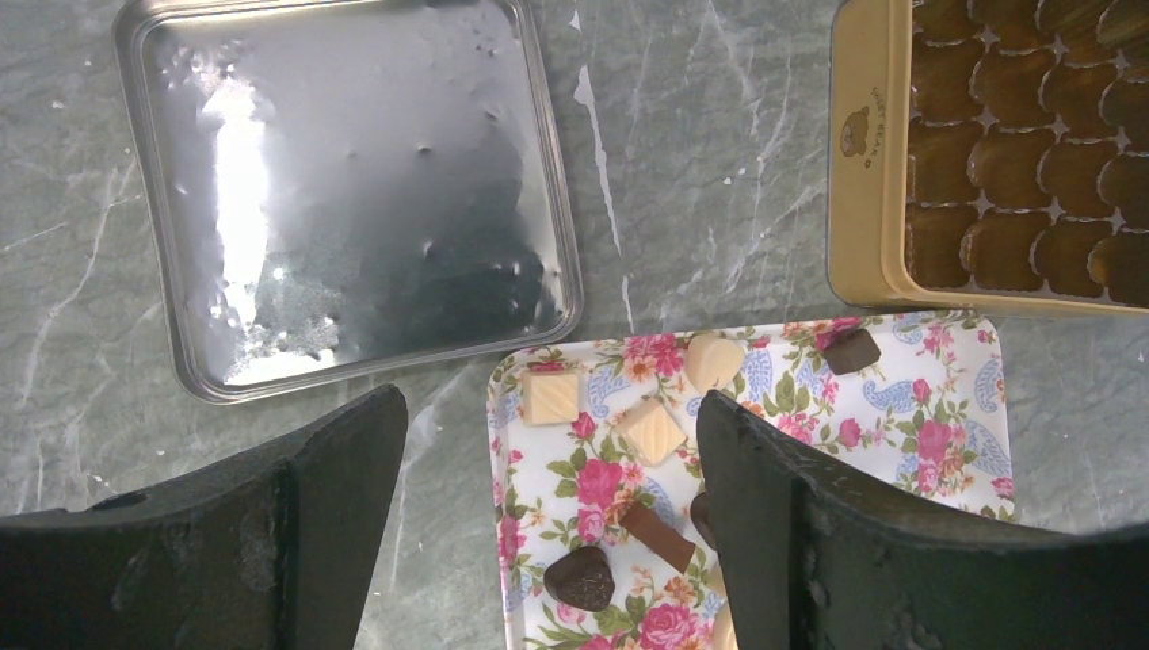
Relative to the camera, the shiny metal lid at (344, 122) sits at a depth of 28 centimetres.
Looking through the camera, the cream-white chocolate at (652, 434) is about 29 centimetres away.
